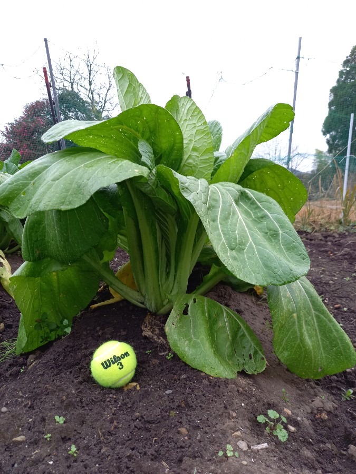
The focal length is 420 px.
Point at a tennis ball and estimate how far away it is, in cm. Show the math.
Pixel: (113, 364)
Edges: (99, 384), (127, 344)
Apparent span = sqrt((127 - 99)^2 + (384 - 344)^2) = 49 px
True span ≈ 6.7 cm
Depth = focal length * true span / apparent span = 420 * 6.7 / 49 = 57.4 cm
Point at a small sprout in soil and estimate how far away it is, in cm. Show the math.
Pixel: (274, 424)
Edges: (263, 415), (287, 438)
Apparent span = sqrt((287 - 263)^2 + (438 - 415)^2) = 33 px
True span ≈ 4.2 cm
Depth = focal length * true span / apparent span = 420 * 4.2 / 33 = 53.5 cm
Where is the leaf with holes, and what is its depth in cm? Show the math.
Pixel: (213, 337)
Edges: (171, 312), (263, 369)
Apparent span = sqrt((263 - 171)^2 + (369 - 312)^2) = 108 px
True span ≈ 16.1 cm
Depth = focal length * true span / apparent span = 420 * 16.1 / 108 = 62.6 cm
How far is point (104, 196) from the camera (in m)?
0.66
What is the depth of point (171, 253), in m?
0.70
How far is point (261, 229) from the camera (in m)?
0.55
